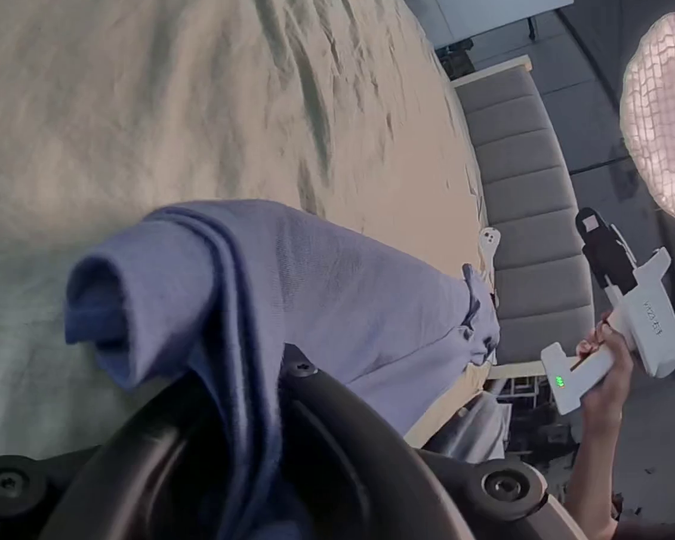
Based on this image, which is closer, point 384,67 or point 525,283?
point 384,67

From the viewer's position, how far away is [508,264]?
1105 millimetres

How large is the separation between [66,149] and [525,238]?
4.109 ft

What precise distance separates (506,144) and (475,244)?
1.859ft

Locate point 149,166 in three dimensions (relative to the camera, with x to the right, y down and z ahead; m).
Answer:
(-0.063, -0.033, 0.098)

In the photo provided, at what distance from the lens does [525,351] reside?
3.318 ft

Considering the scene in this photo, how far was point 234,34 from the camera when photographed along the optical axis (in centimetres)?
14.0

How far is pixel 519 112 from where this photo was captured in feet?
3.732

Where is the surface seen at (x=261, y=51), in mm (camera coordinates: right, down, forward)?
(-38, -121, 158)

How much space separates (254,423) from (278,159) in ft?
0.414

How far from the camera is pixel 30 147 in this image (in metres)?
0.061

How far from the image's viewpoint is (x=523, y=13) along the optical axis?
208.0 centimetres

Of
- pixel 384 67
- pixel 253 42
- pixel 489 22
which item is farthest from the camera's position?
pixel 489 22

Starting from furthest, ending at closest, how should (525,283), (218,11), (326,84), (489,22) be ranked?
(489,22) → (525,283) → (326,84) → (218,11)

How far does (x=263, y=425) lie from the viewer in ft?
0.263

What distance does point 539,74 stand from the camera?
21.919 ft

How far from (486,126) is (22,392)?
4.775 ft

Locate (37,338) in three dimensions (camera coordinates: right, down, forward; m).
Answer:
(-0.075, 0.023, 0.064)

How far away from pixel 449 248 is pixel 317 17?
39.3cm

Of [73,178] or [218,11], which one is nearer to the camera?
[73,178]

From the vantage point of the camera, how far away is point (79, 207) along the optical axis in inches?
2.98

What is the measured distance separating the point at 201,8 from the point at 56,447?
18.8 cm

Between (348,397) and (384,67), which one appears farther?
(384,67)
